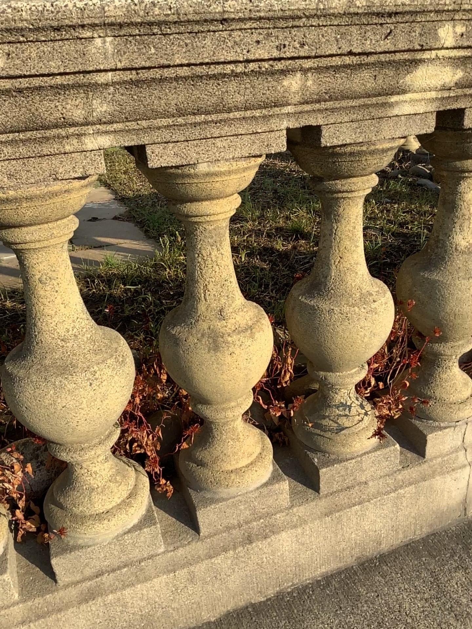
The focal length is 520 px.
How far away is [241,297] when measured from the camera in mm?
938

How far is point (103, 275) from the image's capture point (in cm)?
192

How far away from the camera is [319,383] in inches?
42.6

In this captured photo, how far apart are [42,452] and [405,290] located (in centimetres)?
79

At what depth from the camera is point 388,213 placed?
7.70ft

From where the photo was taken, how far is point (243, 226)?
7.46 feet

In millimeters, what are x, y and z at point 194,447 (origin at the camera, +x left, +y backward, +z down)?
(80, -1021, 273)

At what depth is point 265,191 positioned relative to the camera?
292 cm

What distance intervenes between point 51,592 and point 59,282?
0.55 metres

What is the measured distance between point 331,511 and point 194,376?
1.45 ft

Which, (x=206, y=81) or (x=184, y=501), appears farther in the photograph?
(x=184, y=501)

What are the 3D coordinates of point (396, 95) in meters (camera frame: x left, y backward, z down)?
(-0.23, -0.74, -0.30)

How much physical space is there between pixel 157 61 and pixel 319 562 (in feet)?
3.26

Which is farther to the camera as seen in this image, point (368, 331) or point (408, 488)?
point (408, 488)

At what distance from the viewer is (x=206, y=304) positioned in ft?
2.82

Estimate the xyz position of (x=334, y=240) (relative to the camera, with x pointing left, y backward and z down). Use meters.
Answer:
(-0.17, -0.91, -0.12)

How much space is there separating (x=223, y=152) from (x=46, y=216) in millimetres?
253

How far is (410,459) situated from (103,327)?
0.72 meters

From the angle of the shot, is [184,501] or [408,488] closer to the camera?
[184,501]

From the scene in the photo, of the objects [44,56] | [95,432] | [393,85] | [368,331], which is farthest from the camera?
[368,331]

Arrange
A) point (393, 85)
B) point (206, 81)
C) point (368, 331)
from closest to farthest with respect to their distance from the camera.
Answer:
point (206, 81) → point (393, 85) → point (368, 331)

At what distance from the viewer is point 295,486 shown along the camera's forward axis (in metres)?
1.04

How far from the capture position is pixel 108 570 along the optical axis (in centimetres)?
92
